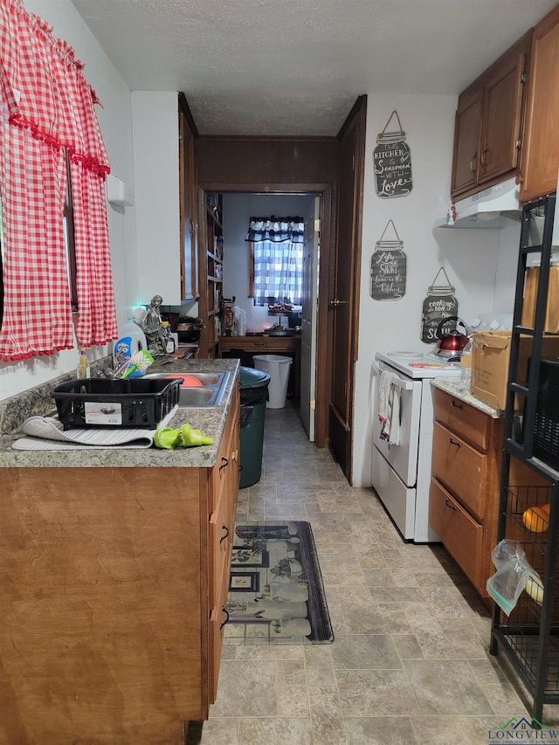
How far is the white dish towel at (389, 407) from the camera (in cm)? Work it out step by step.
Endpoints: (390, 372), (389, 444)
Physical size ≈ 38.8 cm
Size in pixels = sqrt((390 - 389)^2 + (444 - 372)^2) = 72 px
Focal length ≈ 490 px
Distance from the camera = focal length * physical size / size in pixels = 490 * 38.8 / 72 = 264.1 cm
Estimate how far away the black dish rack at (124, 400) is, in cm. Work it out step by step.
Endpoints: (52, 397), (179, 397)
Physical size ≈ 34.7 cm
Size in pixels = 179 - 52 = 127 px
Distance from the camera = focal length * physical size / size in pixels = 490 * 34.7 / 127 = 133.9 cm
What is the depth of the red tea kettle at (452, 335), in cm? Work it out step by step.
Endpoints: (452, 315), (452, 361)
Physical size ≈ 25.7 cm
Size in pixels = 361 - 315 = 46 px
Distance from the camera = focal length * physical size / size in pixels = 490 * 25.7 / 46 = 273.8 cm
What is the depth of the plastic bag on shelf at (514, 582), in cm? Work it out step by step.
Endpoints: (501, 540), (540, 605)
Physical size ≈ 25.0 cm
Size in pixels = sqrt((540 - 501)^2 + (605 - 540)^2) = 76 px
Distance from the camera = focal length * physical size / size in pixels = 490 * 25.0 / 76 = 161.2 cm
